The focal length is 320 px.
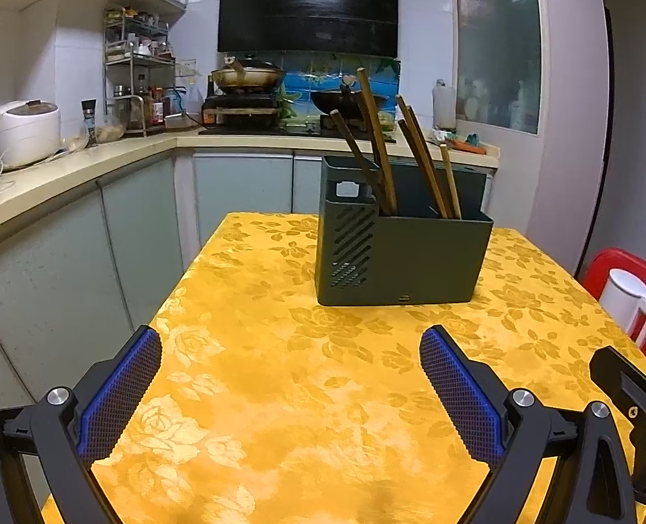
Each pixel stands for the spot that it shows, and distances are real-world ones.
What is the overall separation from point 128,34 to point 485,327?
4.891ft

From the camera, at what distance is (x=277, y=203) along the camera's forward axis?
1.130 metres

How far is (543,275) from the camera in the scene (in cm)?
47.7

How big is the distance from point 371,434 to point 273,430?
7.6 centimetres

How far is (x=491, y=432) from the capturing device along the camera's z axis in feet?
0.208

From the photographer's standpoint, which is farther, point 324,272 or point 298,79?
point 298,79

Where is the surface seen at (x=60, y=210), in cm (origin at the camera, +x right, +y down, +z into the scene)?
(-54.9, -10.1, 51.0)

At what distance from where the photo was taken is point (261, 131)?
1119 mm

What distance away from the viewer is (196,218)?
1.160m

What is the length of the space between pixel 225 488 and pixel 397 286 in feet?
0.928

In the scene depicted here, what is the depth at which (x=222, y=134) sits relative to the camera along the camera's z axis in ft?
3.457

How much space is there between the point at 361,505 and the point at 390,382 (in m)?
0.124

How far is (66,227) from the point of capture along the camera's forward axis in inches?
21.10

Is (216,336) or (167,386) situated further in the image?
(216,336)

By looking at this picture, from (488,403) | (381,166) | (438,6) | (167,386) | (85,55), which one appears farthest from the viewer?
(438,6)

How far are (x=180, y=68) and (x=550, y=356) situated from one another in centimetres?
181.7

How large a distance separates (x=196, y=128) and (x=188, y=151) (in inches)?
12.94

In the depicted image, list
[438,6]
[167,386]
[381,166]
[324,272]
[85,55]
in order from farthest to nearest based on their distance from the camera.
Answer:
[438,6] → [85,55] → [324,272] → [381,166] → [167,386]

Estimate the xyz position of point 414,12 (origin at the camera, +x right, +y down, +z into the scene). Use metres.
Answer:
(0.502, -1.228, 1.220)

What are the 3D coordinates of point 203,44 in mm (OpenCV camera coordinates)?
(-587, -1111, 1291)

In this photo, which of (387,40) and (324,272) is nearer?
(324,272)

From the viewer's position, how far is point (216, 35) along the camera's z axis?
1274mm

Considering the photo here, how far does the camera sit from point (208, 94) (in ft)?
4.525
